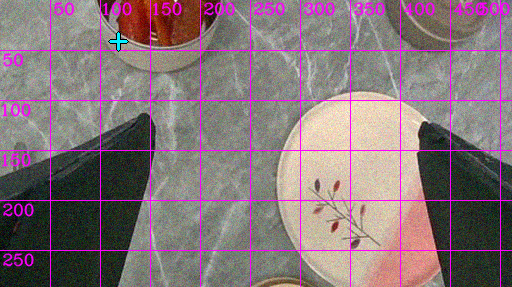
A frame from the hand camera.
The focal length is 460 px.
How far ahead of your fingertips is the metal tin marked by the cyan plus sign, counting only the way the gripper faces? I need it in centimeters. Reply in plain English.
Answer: About 20.7 cm.
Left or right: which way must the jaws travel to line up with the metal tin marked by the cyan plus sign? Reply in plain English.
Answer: I'd say left.
